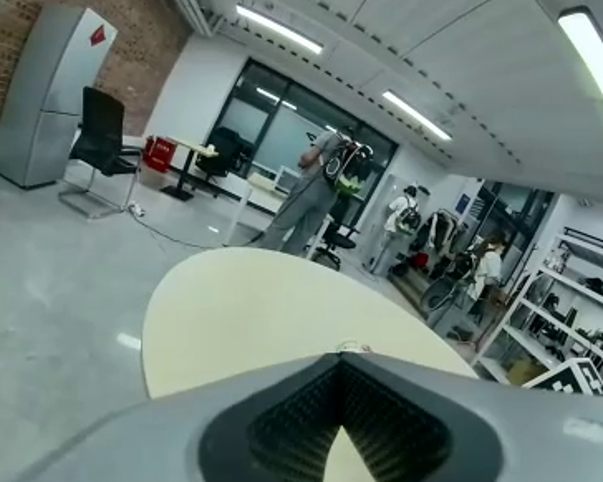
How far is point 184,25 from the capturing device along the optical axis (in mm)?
3413

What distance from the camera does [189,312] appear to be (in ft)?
1.512

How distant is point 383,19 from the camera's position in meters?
2.008

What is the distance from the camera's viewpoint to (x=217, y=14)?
11.574ft

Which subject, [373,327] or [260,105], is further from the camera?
[260,105]

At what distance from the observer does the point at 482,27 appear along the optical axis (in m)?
1.369

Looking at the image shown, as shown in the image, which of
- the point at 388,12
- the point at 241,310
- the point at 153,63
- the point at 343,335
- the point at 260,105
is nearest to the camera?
the point at 241,310

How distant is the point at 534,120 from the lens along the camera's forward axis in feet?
6.492

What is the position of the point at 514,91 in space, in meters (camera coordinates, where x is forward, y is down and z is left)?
(1.833, -1.602, -2.212)

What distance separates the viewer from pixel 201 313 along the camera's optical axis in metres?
0.473

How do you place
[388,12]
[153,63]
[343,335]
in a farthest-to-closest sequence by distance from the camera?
[153,63], [388,12], [343,335]

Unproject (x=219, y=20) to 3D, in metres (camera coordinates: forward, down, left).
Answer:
(3.606, -3.967, 1.616)

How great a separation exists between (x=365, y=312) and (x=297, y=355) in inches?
16.13

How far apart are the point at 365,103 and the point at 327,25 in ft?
8.106

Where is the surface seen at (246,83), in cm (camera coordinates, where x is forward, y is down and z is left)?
(443.6, -308.0, 116.0)

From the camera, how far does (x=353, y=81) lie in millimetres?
4019

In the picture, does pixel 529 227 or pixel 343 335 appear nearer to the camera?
pixel 343 335

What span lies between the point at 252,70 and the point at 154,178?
2794mm

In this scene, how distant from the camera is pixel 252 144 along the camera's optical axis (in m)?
4.830

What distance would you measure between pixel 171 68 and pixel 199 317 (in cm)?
531.5

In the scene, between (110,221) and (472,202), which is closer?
(110,221)

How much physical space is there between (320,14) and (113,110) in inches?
95.80

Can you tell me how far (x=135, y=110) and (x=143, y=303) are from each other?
151.89 inches
